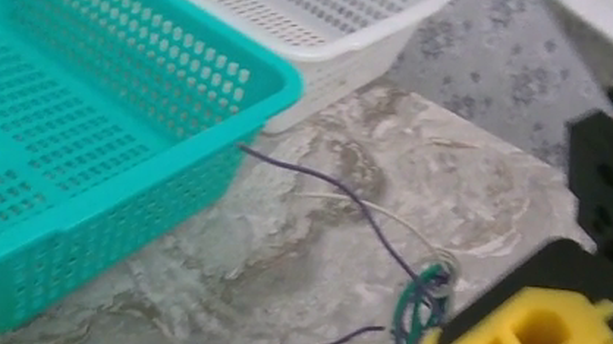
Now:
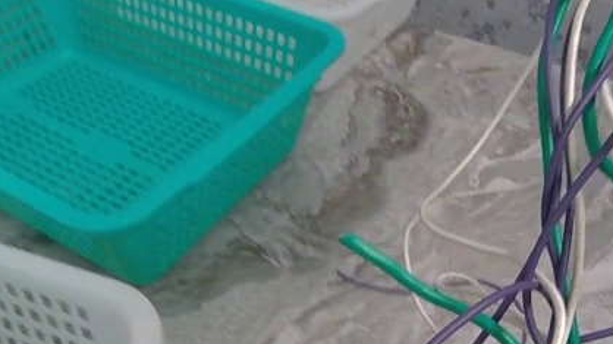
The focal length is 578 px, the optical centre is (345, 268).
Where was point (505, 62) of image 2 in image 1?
[479, 141]
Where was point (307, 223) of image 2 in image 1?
[219, 287]
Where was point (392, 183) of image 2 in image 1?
[329, 257]
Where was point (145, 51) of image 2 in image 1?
[79, 46]
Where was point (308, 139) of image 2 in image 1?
[245, 186]
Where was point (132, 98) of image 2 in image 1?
[51, 96]
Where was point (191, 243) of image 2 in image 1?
[67, 290]
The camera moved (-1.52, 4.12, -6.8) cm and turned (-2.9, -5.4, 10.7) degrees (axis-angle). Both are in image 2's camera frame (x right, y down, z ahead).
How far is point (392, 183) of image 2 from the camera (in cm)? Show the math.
Match in image 1: (329, 257)
Lens distortion: small
Corrected for the turn = (329, 257) rotated by (2.9, 5.4, -10.7) degrees = (379, 226)
Disparity in y = 226 − 183 = 43 px
Pixels from centre = 226 − 268 = -42 px
Depth = (focal length × move down − pixels from centre × move ahead) / disparity = (578 × 4.12 − (-42) × (-6.8)) / 43 = (2381.36 − 285.6) / 43 = 2095.76 / 43 = 48.7 cm
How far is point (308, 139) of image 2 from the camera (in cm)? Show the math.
Match in image 1: (245, 186)
Lens distortion: small
Corrected for the turn = (245, 186) rotated by (2.9, 5.4, -10.7) degrees = (283, 172)
Disparity in y = 172 − 139 = 33 px
Pixels from centre = 172 − 268 = -96 px
Depth = (focal length × move down − pixels from centre × move ahead) / disparity = (578 × 4.12 − (-96) × (-6.8)) / 33 = (2381.36 − 652.8) / 33 = 1728.56 / 33 = 52.4 cm
